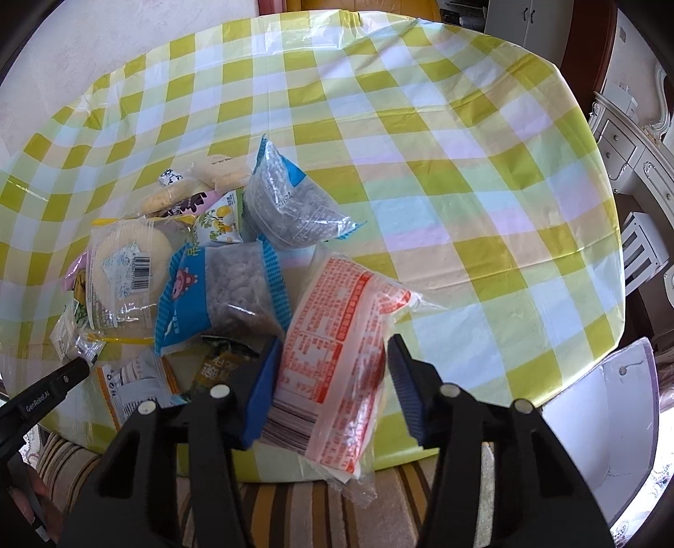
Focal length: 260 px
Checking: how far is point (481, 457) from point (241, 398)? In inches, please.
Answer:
2.8 inches
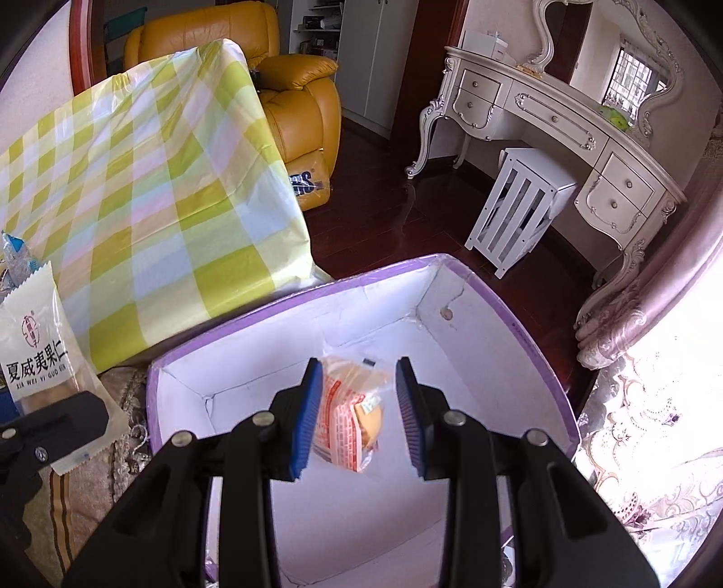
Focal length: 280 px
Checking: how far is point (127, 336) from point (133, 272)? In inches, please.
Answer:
2.5 inches
